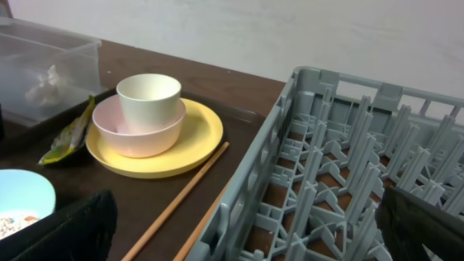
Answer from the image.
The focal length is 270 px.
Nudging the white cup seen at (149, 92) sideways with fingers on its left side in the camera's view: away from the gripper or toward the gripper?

toward the gripper

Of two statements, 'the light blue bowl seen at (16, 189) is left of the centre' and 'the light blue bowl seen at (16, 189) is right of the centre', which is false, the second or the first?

the second

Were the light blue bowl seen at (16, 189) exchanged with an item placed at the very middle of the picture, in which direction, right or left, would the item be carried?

left

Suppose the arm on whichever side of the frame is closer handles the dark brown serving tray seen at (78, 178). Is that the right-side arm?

no

